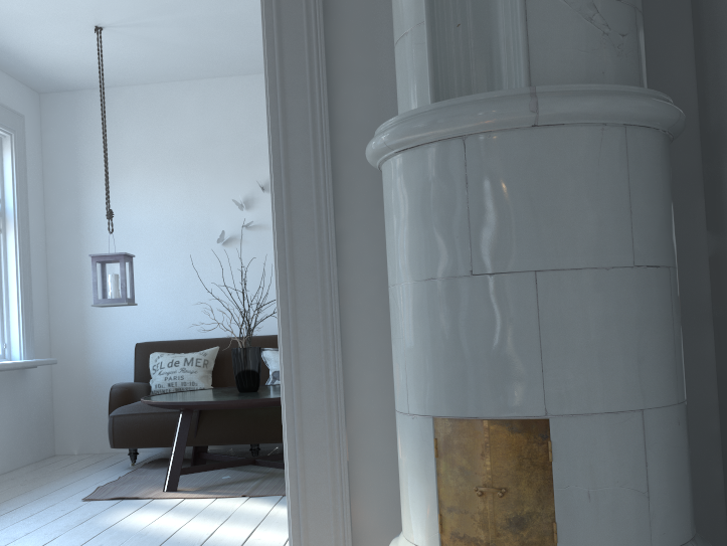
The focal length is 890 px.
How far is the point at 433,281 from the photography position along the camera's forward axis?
2.06m

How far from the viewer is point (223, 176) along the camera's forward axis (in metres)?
6.72

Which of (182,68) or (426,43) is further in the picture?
(182,68)

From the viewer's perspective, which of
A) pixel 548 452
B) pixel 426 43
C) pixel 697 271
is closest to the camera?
pixel 548 452

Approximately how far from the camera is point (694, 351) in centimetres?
255

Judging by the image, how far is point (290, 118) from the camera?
2605mm

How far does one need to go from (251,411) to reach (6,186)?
7.93 feet

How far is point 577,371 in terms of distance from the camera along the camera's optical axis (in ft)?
6.37

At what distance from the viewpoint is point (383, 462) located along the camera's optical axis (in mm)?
2581

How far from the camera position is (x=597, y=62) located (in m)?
2.07

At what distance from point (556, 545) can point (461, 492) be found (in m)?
0.23

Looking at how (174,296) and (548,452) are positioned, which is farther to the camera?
(174,296)

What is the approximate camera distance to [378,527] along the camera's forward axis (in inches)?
101

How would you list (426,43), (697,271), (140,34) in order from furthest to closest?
(140,34)
(697,271)
(426,43)

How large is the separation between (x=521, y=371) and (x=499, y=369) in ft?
0.16

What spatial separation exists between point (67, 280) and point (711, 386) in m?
5.33

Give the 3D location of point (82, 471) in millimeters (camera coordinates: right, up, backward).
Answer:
(-1861, -1315, -5774)

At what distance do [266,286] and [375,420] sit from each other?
4.15 metres

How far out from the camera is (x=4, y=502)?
15.5 ft

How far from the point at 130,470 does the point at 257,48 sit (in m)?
2.98

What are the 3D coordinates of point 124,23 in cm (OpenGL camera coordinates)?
(-148, 155, -550)

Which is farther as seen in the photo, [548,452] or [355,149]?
[355,149]

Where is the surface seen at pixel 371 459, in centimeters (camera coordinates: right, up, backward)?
(2, -54, -258)
